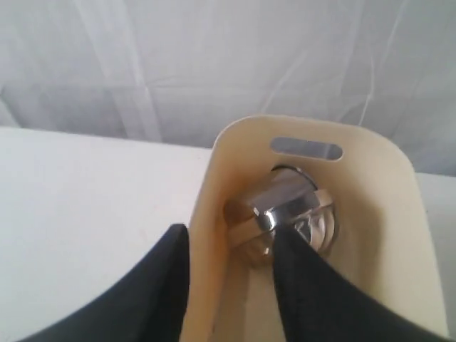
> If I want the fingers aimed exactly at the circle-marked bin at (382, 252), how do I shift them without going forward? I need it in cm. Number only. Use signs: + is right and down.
14.7, 13.4
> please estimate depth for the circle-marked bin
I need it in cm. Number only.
33.9
